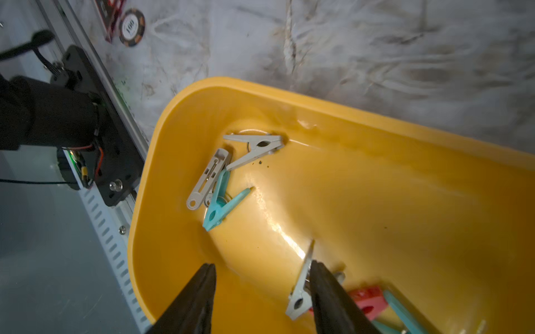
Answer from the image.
The shallow yellow plastic storage box @ (411, 201) has a depth from the camera of 13 cm.
In the wrist camera view, aligning the jaws with the shallow yellow plastic storage box @ (411, 201) takes a move of 10 cm to the right and 1 cm up.
Measured at the fingertips, my distance to the teal plastic clothespin @ (220, 208) is 9 cm.
